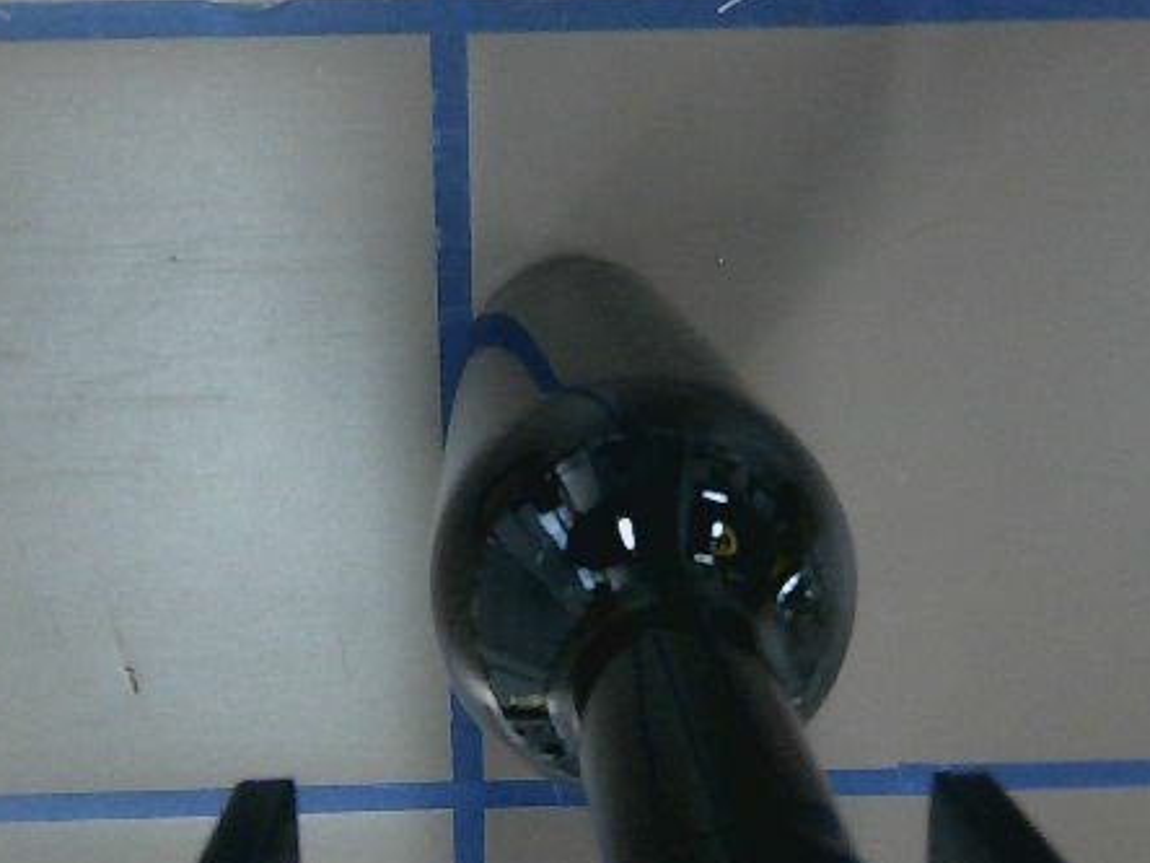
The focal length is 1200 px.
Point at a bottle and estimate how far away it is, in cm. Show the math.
Position in the image: (643, 553)
Edge pixels: (452, 674), (851, 612)
Span in the image = sqrt((851 - 452)^2 + (674 - 612)^2) = 404 px
Actual span: about 6.6 cm
Distance from the camera = focal length * actual span / span in the image = 1200 * 6.6 / 404 = 19.6 cm
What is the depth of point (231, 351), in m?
0.34
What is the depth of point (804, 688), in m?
0.19
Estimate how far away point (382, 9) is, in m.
0.32
